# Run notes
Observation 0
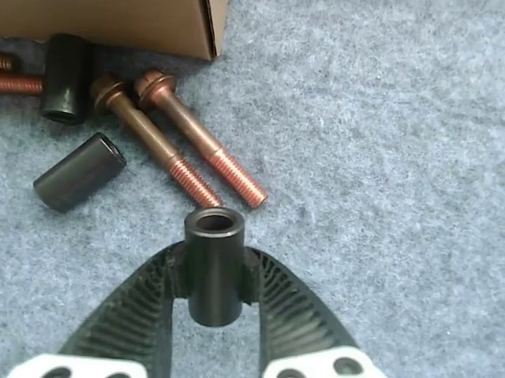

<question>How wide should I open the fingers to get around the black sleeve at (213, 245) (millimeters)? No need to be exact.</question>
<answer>17 millimeters.</answer>
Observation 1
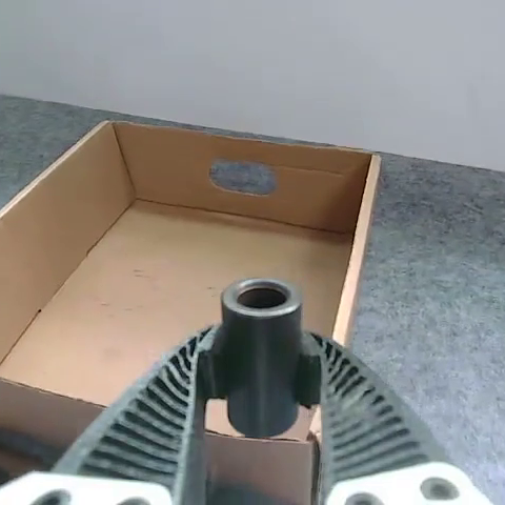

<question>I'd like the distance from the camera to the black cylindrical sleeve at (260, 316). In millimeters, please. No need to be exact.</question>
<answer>104 millimeters.</answer>
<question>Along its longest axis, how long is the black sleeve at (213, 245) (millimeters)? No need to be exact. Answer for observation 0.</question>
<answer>38 millimeters.</answer>
